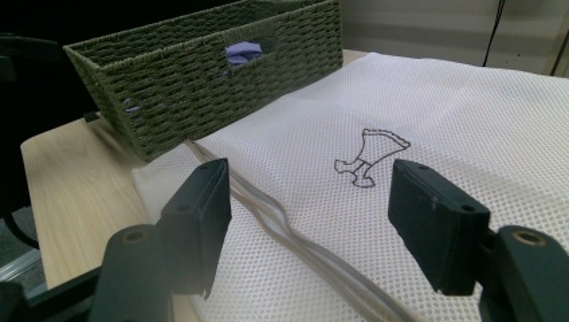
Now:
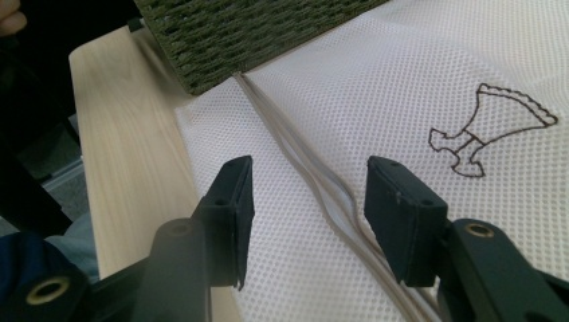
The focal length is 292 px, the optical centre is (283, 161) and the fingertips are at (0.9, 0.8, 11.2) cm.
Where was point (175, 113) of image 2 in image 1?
[132, 173]
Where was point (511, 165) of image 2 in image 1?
[389, 175]
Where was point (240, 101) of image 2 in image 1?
[190, 159]
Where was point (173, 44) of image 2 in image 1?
[133, 119]
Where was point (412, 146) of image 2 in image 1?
[323, 172]
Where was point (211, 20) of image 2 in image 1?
[165, 101]
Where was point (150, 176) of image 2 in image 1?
[108, 226]
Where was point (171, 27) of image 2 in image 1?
[132, 106]
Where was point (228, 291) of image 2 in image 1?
[190, 306]
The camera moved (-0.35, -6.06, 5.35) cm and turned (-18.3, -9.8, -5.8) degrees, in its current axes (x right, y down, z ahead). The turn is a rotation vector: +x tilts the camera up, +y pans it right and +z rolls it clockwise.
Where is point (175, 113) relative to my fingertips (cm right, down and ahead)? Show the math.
In image 1: (132, 173)
Lens distortion: small
With the camera's turn undone = (132, 173) rotated by (18.3, 9.8, 5.8) degrees = (190, 67)
Shift in y = 67 - 113 = -46 px
Pixels from centre = 67 - 161 = -94 px
Depth = (focal length * move down - pixels from centre * move ahead) / shift = (292 * (-6.06) - (-94) * 5.35) / (-46) = (-1769.52 - (-502.9)) / (-46) = -1266.62 / (-46) = 27.5 cm
Right of the camera = (x - centre x) * depth / focal length = (175 - 283) * 27.5 / 292 = -10.2 cm
Down from the camera = (y - centre y) * depth / focal length = (113 - 161) * 27.5 / 292 = -4.5 cm
From the fingertips = (right, down, depth) - fingertips = (-10.2, -4.5, 27.5) - (0.9, 0.8, 11.2) = (-11.1, -5.3, 16.3) cm
Is that point where the fingertips would close? no
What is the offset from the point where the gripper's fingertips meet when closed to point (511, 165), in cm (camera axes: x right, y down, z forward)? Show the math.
In image 1: (389, 175)
Lens distortion: small
With the camera's turn undone = (389, 175) rotated by (18.3, 9.8, 5.8) degrees = (458, 92)
Shift in y = 92 - 165 = -73 px
Pixels from centre = 92 - 161 = -69 px
Depth = (focal length * move down - pixels from centre * move ahead) / shift = (292 * (-6.06) - (-69) * 5.35) / (-73) = (-1769.52 - (-369.15)) / (-73) = -1400.37 / (-73) = 19.2 cm
Right of the camera ≈ 15.2 cm
Down from the camera ≈ 0.3 cm
From the fingertips = (right, down, depth) - fingertips = (15.2, 0.3, 19.2) - (0.9, 0.8, 11.2) = (14.3, -0.5, 8.0) cm
Is that point where the fingertips would close? no
